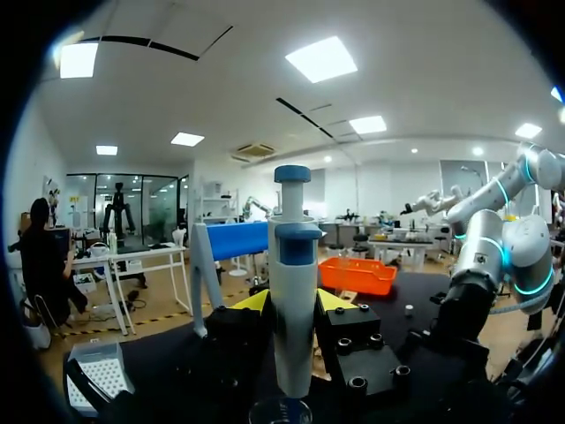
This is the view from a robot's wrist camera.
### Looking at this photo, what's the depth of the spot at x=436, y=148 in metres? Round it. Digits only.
3.1

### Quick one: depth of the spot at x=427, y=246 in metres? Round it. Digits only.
1.5

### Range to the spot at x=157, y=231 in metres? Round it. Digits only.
4.6

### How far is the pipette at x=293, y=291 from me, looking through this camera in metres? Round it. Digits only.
0.1

